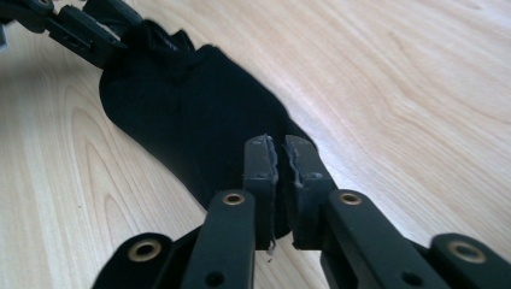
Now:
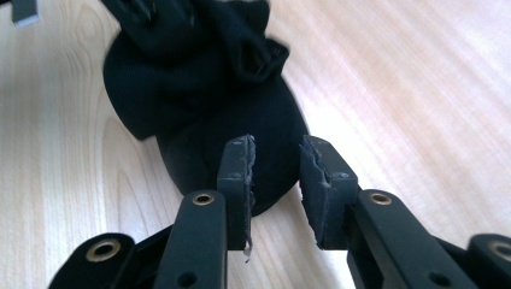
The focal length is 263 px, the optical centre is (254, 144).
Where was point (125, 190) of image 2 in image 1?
[92, 154]
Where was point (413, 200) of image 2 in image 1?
[297, 116]
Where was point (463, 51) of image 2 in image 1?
[331, 10]
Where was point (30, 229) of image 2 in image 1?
[23, 195]
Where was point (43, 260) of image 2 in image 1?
[36, 213]
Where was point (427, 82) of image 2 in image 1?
[306, 36]
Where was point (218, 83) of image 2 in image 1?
moved
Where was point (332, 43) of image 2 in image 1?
[237, 22]
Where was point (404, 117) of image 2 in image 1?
[290, 63]
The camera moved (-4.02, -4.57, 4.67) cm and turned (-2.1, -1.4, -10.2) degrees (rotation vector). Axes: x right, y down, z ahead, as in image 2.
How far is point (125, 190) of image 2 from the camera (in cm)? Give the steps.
Match in image 1: (92, 154)
Lens distortion: small
With the camera's turn undone = (92, 154) rotated by (2.1, 1.4, 10.2) degrees = (102, 116)
Disparity in y = 116 − 190 = -74 px
Pixels from centre = 116 − 144 = -28 px
Depth = (focal length × move down − pixels from centre × move ahead) / disparity = (263 × (-4.57) − (-28) × 4.67) / (-74) = (-1201.91 − (-130.76)) / (-74) = -1071.15 / (-74) = 14.5 cm
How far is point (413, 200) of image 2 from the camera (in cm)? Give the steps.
Match in image 1: (297, 116)
Lens distortion: small
With the camera's turn undone = (297, 116) rotated by (2.1, 1.4, 10.2) degrees = (309, 115)
Disparity in x = 309 − 413 = -104 px
Pixels from centre = 309 − 254 = 55 px
Depth = (focal length × move right − pixels from centre × move ahead) / disparity = (263 × (-4.02) − 55 × 4.67) / (-104) = (-1057.26 − 256.85) / (-104) = -1314.11 / (-104) = 12.6 cm
